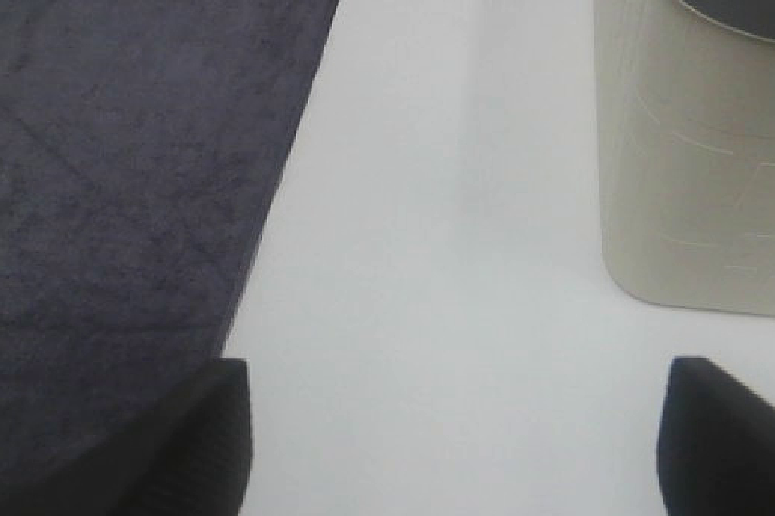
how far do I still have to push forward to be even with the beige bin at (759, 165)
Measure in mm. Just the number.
195

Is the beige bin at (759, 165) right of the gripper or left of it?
right

